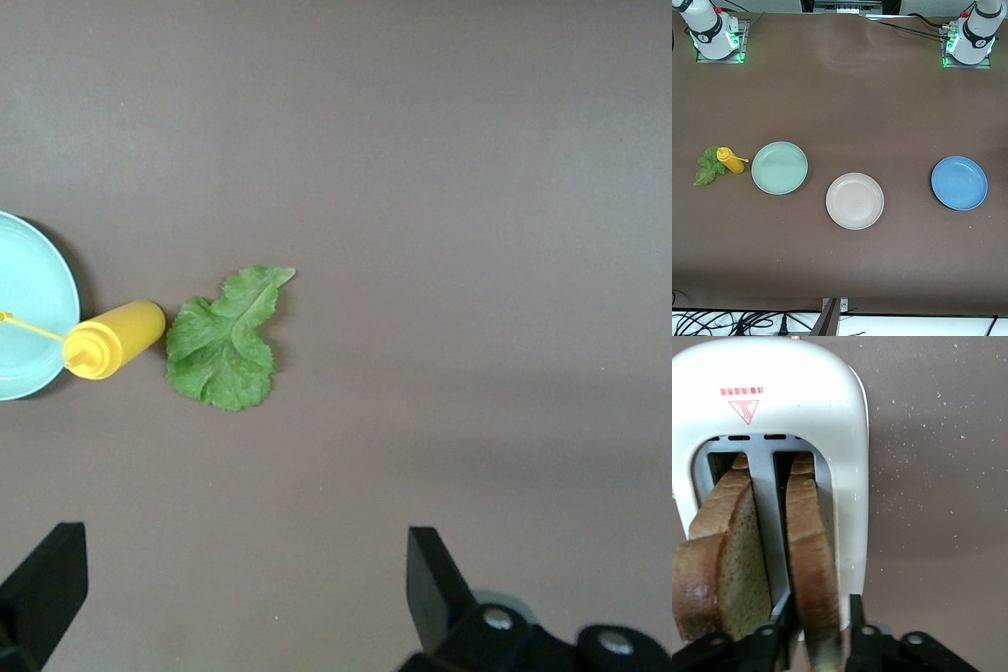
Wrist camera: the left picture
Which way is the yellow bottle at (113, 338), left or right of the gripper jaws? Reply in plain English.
Measured against the claw, the yellow bottle at (113, 338) lies left.
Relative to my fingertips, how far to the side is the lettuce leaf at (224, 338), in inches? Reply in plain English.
Centering the tool tip on the lettuce leaf at (224, 338) calls for a sideways translation of 2.0 inches left.
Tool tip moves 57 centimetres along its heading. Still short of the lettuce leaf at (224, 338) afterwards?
no
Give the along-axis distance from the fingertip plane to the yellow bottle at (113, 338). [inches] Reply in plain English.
For the fingertips to be even with the yellow bottle at (113, 338), the arm must advance 10.7 inches.
